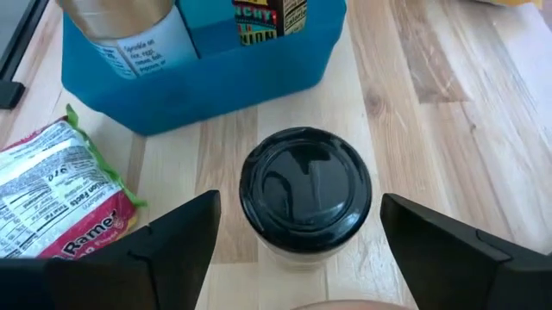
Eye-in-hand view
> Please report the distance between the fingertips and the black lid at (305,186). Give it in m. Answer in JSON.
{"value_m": 0.020}
